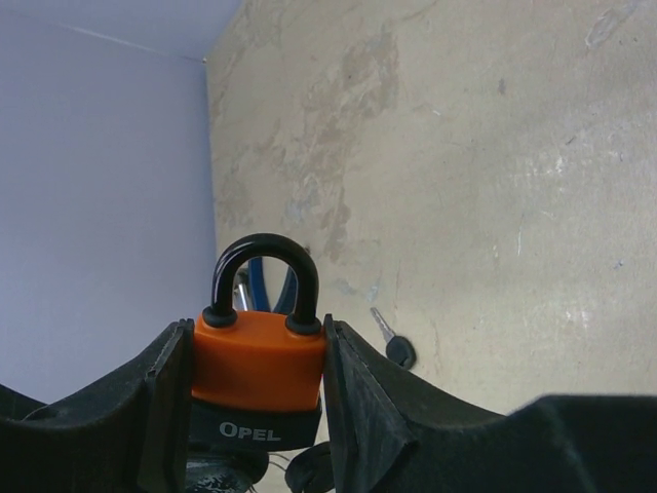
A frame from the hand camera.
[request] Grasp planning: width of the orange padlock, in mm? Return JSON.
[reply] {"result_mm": 39}
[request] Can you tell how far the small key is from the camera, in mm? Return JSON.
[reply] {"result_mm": 367}
